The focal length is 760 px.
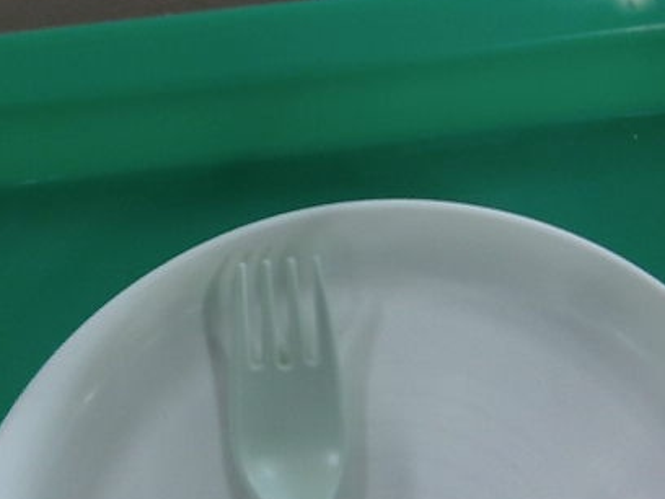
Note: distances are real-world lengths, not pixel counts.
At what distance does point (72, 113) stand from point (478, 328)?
9.8 cm

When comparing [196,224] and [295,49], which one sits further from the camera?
[196,224]

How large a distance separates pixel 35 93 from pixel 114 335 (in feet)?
0.16

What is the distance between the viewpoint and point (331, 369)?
0.17m

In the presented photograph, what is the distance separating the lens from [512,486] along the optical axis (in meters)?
0.17

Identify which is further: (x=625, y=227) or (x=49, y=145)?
(x=625, y=227)

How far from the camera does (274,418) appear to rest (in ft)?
0.54

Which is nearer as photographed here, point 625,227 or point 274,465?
point 274,465

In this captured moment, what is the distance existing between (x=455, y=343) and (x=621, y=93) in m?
0.07

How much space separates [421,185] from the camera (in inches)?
7.11

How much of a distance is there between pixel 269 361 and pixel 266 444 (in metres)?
0.02

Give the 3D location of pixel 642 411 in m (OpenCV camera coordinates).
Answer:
(0.070, 0.037, 0.172)

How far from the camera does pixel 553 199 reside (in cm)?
18.2

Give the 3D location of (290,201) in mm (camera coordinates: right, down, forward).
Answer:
(-10, -11, 178)

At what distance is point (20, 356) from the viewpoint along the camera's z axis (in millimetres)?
173

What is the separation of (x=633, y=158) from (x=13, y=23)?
15.1cm

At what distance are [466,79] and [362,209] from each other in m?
0.04

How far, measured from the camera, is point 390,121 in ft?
0.56

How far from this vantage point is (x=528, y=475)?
0.567ft

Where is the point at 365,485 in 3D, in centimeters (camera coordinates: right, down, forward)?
(0.7, 5.3, 16.9)

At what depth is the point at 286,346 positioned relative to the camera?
0.16 meters
